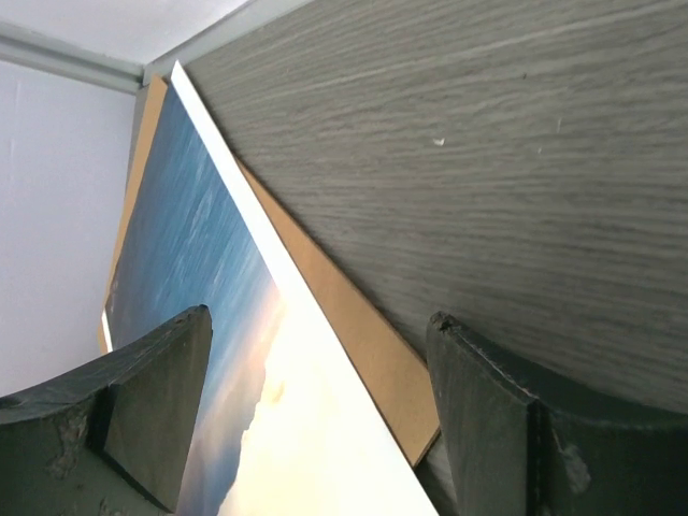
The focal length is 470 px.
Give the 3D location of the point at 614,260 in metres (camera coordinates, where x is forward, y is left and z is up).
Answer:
(0.112, -0.064, -0.001)

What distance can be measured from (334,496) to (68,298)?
485mm

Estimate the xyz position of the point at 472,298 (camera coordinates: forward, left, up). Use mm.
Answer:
(142, -39, -12)

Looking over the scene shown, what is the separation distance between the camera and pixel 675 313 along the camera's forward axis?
10.2cm

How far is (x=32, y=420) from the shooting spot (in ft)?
0.191

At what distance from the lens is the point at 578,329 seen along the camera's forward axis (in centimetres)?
11.7

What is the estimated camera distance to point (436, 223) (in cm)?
15.5

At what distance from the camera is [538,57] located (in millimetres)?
131

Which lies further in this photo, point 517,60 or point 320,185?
point 320,185

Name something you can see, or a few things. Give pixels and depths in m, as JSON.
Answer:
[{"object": "brown backing board", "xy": [345, 306], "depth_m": 0.186}]

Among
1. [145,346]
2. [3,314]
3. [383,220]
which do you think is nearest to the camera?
[145,346]

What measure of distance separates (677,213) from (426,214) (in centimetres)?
7.2

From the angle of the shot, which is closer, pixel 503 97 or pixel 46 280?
pixel 503 97

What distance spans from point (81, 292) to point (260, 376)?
418mm

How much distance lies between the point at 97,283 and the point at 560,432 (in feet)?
1.937

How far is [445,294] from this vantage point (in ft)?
0.492

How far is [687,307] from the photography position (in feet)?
0.329

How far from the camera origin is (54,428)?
0.062m
